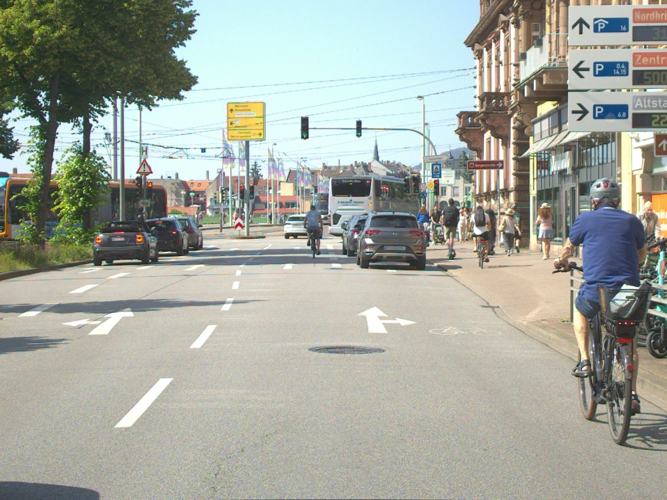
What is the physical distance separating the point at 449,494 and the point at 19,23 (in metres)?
35.4

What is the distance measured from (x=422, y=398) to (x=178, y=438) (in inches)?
110

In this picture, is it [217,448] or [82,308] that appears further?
[82,308]

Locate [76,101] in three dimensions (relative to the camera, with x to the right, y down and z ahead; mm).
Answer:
(-8142, -4694, 45266)

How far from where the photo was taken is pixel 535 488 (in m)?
7.98

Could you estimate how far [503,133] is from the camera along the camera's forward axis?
61117 mm

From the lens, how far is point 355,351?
50.1 ft

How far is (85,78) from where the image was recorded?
45908 mm

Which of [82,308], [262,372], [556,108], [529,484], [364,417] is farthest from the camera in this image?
[556,108]

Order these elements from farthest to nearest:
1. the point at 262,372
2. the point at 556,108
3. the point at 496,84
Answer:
the point at 496,84
the point at 556,108
the point at 262,372

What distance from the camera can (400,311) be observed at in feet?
72.1

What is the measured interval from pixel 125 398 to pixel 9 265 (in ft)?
81.2

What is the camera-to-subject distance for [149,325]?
1878cm

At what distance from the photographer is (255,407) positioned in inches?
426

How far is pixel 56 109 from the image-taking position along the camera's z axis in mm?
44779

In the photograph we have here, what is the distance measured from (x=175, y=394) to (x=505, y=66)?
5534 centimetres

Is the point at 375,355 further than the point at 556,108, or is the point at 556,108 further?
the point at 556,108

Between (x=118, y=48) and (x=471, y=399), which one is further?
(x=118, y=48)

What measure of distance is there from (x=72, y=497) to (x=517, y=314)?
15.3 meters

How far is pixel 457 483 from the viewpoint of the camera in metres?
7.94

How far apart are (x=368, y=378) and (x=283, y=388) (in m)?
1.11

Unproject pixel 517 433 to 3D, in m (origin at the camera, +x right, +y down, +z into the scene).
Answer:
(1.27, 1.26, 9.88)

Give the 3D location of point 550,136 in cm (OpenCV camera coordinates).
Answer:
(759, -396, 5012)
